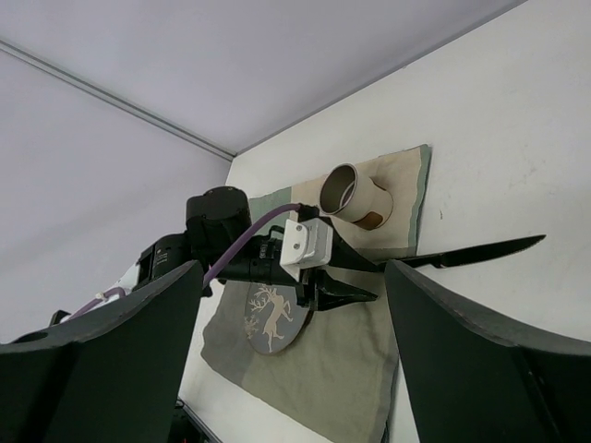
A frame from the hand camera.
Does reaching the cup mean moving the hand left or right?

From what I can see, right.

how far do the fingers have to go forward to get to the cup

It's 247 millimetres.

